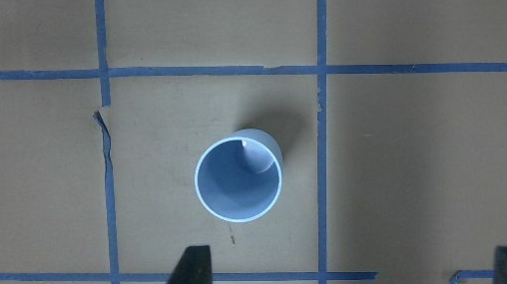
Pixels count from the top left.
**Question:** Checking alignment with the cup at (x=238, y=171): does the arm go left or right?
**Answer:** left

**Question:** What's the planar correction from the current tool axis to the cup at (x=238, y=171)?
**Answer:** left by 9.6 cm; down by 7.0 cm

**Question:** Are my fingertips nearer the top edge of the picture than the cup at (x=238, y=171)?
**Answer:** no

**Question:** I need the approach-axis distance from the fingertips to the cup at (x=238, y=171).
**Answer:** 34.9 cm

